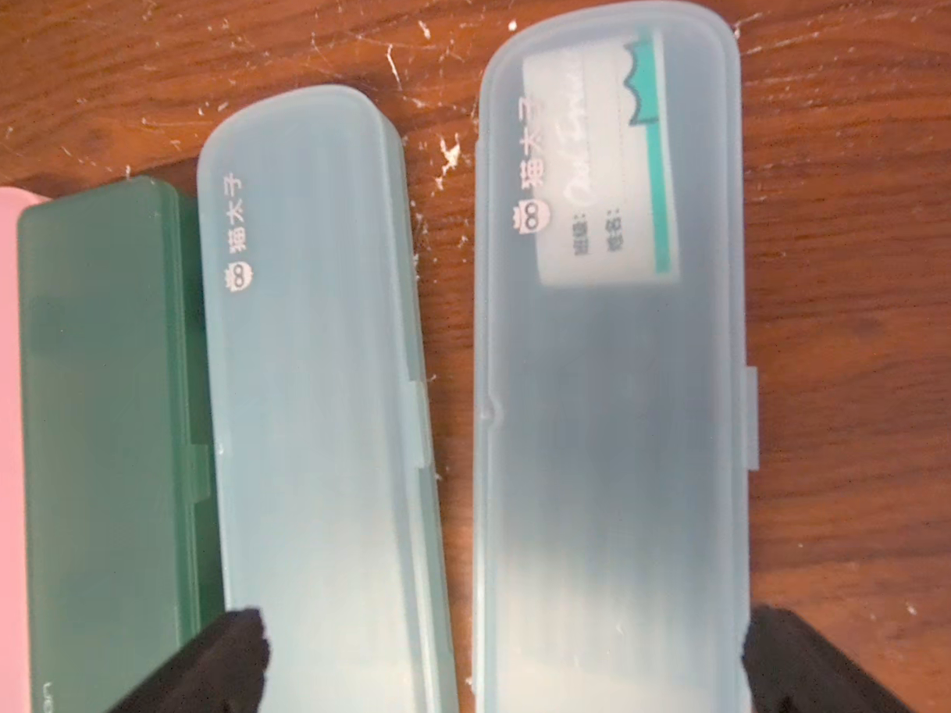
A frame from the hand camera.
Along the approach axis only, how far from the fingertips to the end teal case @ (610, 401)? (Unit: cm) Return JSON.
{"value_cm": 6.3}
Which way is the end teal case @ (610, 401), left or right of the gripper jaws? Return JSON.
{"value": "right"}
